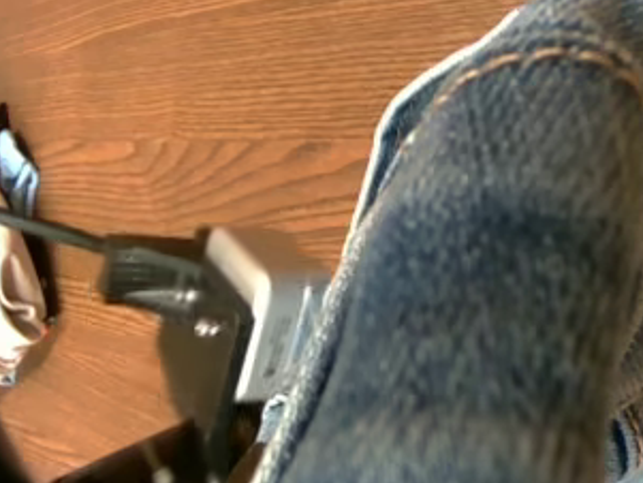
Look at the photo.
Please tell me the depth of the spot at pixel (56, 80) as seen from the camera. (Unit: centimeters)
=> roughly 60.8 cm
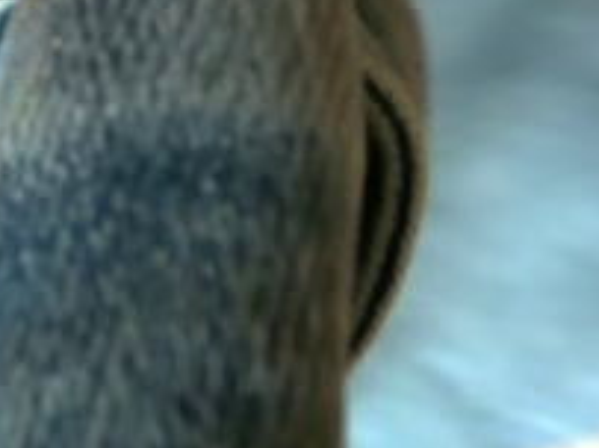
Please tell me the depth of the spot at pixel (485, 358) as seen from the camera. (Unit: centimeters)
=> roughly 32.8 cm
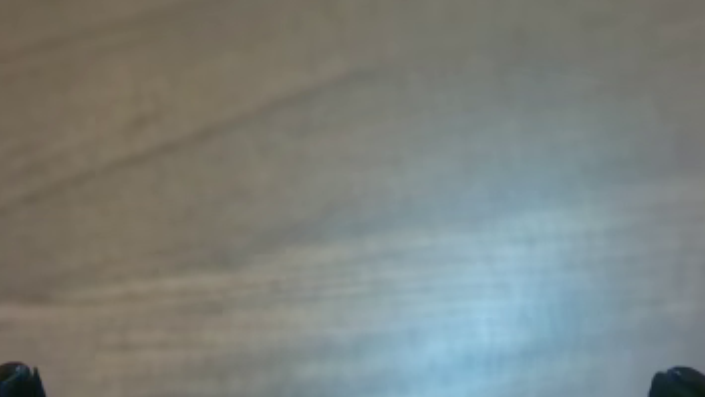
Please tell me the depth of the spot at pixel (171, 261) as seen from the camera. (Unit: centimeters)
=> roughly 41.9 cm
